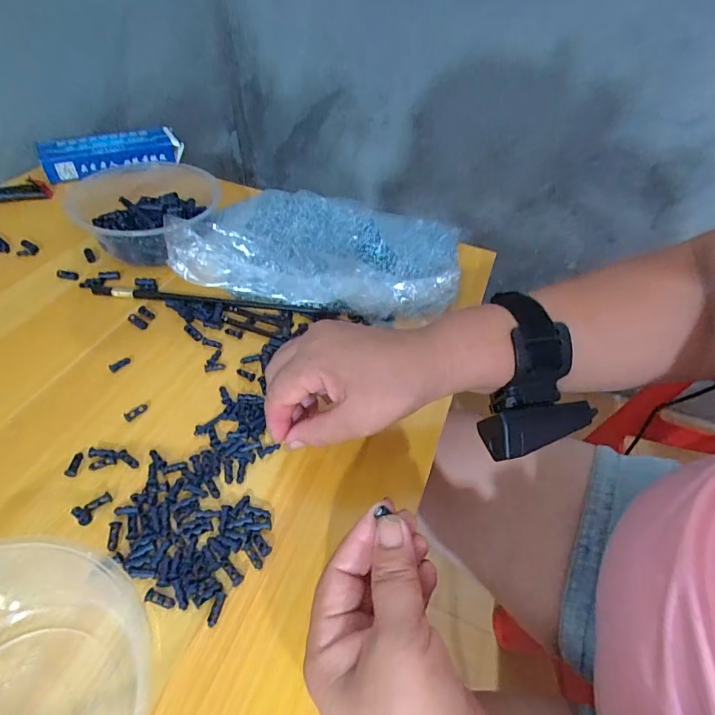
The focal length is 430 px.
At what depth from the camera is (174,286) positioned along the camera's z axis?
0.419m

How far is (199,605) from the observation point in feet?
0.785

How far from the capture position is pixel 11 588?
9.09 inches

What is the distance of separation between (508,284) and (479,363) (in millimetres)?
708

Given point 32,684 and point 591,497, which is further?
point 591,497

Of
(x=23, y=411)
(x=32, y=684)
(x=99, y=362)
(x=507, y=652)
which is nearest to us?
(x=32, y=684)

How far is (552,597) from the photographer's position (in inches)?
14.02

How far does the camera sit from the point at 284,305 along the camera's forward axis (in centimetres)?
40.1

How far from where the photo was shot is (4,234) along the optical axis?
0.455 metres

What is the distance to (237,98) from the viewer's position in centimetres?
84.4

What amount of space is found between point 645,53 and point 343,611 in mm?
839

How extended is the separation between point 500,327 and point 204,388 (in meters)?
0.228

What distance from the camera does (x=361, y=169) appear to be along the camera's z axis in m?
0.901

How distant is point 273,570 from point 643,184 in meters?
0.810

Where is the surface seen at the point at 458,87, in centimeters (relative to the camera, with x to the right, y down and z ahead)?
(18.1, -48.4, 76.8)

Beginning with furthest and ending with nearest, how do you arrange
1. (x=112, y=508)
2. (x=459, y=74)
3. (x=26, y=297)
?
(x=459, y=74)
(x=26, y=297)
(x=112, y=508)

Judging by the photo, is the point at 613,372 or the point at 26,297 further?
the point at 26,297

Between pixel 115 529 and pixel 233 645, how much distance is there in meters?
0.100

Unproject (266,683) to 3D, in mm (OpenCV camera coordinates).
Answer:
(-48, 170, 224)

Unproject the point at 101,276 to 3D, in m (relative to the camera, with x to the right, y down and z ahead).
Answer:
(-0.250, -0.079, 0.418)

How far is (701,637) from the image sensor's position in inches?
7.18

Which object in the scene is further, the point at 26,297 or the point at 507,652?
the point at 507,652

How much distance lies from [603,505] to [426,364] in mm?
228
